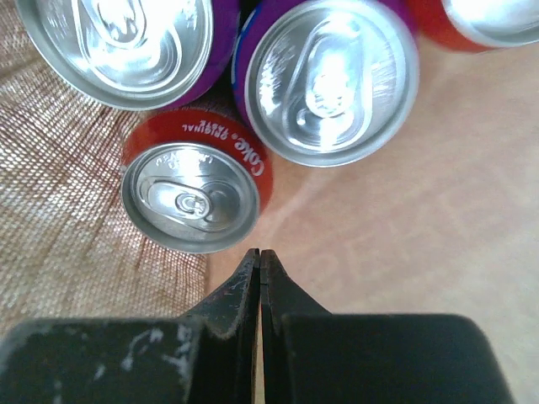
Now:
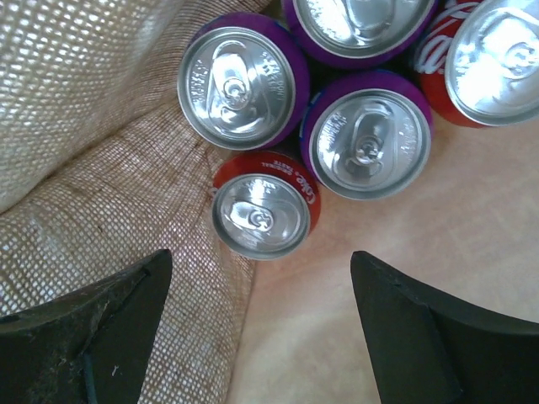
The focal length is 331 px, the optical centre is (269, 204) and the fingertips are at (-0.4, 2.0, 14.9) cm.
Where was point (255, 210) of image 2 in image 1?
[182, 192]
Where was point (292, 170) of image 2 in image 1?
[227, 132]
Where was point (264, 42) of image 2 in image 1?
out of view
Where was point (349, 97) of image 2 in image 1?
[294, 15]
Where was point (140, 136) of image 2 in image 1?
[4, 107]
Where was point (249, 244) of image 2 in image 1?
[185, 235]
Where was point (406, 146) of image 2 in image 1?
[381, 85]
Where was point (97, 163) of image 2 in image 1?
out of view
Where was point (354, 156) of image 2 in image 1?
[311, 105]
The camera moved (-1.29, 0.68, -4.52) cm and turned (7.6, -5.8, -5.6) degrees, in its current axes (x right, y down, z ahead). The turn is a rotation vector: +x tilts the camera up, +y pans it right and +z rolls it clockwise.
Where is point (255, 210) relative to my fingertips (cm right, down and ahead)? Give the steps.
In image 1: (182, 192)
Lens distortion: small
Without the rotation = (182, 192) rotated by (-7.6, 5.8, 5.6) degrees = (216, 229)
Shift in x = 216 - 255 = -39 px
Pixels from centre = 216 - 269 = -53 px
Depth = (focal length * move right - pixels from centre * move ahead) / shift = (331 * (-1.29) - (-53) * (-4.52)) / (-39) = (-426.99 - 239.56) / (-39) = -666.55 / (-39) = 17.1 cm
Right of the camera = (x - centre x) * depth / focal length = (255 - 269) * 17.1 / 331 = -0.7 cm
Down from the camera = (y - centre y) * depth / focal length = (210 - 204) * 17.1 / 331 = 0.3 cm
From the fingertips = (right, down, depth) - fingertips = (-0.7, 0.3, 17.1) - (-0.4, 2.0, 14.9) = (-0.3, -1.7, 2.2) cm
Between the fingers? no
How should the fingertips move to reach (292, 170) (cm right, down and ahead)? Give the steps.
In image 1: (227, 132)
Lens distortion: small
Without the rotation = (227, 132) rotated by (-7.6, 5.8, 5.6) degrees = (266, 175)
Shift in x = 266 - 292 = -26 px
Pixels from centre = 266 - 269 = -3 px
Depth = (focal length * move right - pixels from centre * move ahead) / shift = (331 * (-1.29) - (-3) * (-4.52)) / (-26) = (-426.99 - 13.56) / (-26) = -440.55 / (-26) = 16.9 cm
Right of the camera = (x - centre x) * depth / focal length = (292 - 269) * 16.9 / 331 = 1.2 cm
Down from the camera = (y - centre y) * depth / focal length = (170 - 204) * 16.9 / 331 = -1.7 cm
From the fingertips = (right, down, depth) - fingertips = (1.2, -1.7, 16.9) - (-0.4, 2.0, 14.9) = (1.6, -3.7, 2.0) cm
Between the fingers? no
